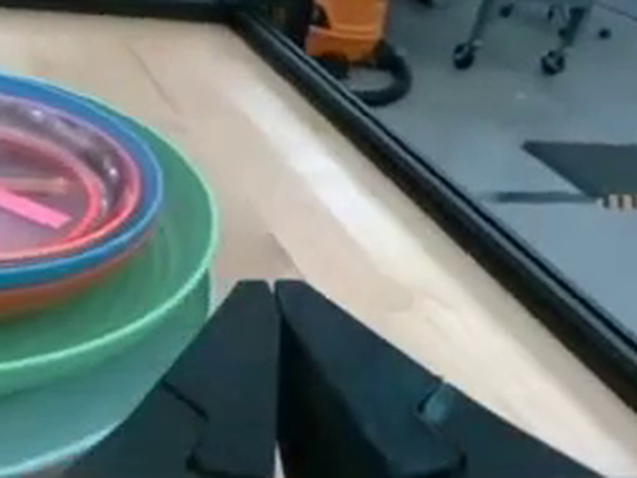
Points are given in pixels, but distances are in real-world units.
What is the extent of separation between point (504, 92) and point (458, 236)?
120.24 inches

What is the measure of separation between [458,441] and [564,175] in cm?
283.8

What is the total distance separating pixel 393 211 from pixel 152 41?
0.891 feet

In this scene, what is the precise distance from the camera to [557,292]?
0.435 meters

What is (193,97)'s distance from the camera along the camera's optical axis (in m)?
0.567

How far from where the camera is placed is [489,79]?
3.495 meters

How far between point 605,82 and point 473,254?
11.888 ft

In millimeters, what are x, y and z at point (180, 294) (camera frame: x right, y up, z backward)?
(-50, -20, -295)

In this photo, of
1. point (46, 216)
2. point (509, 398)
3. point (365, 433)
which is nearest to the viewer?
point (365, 433)

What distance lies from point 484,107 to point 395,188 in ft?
9.010

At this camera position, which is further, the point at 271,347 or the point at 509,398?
the point at 509,398

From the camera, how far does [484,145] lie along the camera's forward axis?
9.332ft

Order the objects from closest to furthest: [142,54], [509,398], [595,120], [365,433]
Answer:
1. [365,433]
2. [509,398]
3. [142,54]
4. [595,120]

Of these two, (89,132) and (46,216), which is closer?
(46,216)

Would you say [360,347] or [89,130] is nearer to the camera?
[360,347]

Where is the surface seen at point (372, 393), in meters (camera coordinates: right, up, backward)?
(0.004, -0.014, -0.075)

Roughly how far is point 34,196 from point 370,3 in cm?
278.9

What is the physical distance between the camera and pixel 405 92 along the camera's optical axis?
309.8 centimetres

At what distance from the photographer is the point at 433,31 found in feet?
12.906

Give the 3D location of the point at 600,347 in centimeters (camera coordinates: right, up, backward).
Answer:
(12.9, -5.0, -41.4)

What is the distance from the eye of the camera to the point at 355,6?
2976 mm

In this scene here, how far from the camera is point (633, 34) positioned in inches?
188.33

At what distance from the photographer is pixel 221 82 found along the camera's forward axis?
1.985 ft
